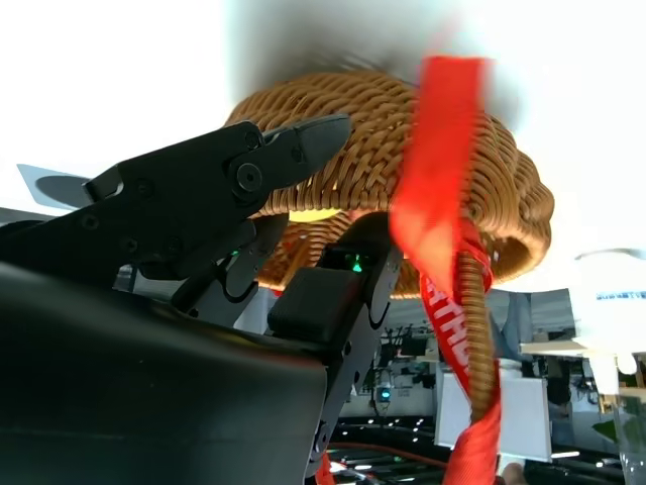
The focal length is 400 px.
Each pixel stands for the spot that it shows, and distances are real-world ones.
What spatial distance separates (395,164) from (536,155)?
6.66 inches

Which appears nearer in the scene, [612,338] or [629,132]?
[629,132]

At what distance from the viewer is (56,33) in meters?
0.180

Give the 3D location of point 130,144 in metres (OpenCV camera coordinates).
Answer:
(-0.133, -0.069, 0.270)

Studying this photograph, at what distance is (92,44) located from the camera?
0.608 feet

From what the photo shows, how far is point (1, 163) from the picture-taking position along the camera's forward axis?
29.7cm

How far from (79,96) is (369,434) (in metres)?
4.794

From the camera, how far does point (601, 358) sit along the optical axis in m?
1.089

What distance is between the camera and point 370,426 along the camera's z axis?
4473mm

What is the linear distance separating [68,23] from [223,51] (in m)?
0.068

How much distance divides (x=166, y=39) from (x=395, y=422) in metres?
4.799

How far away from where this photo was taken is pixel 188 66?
0.644ft

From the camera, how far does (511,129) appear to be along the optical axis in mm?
235

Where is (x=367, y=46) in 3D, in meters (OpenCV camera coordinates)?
(0.019, -0.090, 0.180)

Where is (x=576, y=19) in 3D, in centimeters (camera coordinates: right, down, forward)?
(10.4, -9.3, 16.3)

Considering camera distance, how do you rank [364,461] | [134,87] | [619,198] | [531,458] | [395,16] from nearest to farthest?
[395,16] → [134,87] → [619,198] → [531,458] → [364,461]

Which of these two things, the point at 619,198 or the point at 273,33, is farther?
the point at 619,198

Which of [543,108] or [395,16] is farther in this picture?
[543,108]

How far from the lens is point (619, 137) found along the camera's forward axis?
238 mm

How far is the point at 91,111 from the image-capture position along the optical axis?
0.235 meters

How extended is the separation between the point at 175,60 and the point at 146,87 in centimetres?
3.0

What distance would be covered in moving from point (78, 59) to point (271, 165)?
0.544 feet

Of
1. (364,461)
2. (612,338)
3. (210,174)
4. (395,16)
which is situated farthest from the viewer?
(364,461)
